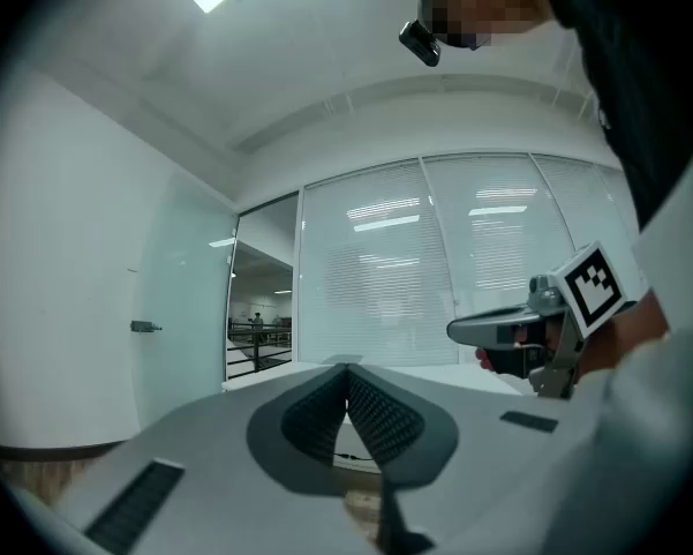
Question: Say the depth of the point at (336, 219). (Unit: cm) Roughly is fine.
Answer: approximately 132 centimetres

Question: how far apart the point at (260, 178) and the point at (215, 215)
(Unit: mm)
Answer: approximately 696 millimetres

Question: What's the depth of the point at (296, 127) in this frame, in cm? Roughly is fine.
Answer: approximately 178 centimetres

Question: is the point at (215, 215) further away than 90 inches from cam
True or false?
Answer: false

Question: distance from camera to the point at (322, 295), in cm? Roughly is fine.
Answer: approximately 121 centimetres

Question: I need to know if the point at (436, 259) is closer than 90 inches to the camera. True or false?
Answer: true

